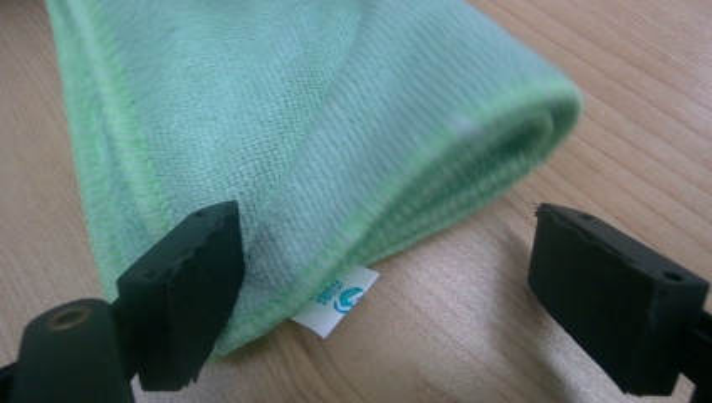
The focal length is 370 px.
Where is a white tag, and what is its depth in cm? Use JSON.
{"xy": [329, 306], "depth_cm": 9.3}
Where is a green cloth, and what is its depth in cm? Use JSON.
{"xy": [356, 113], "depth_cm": 9.4}
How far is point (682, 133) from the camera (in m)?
0.119
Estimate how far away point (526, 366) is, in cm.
9.4
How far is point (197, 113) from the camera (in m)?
0.104
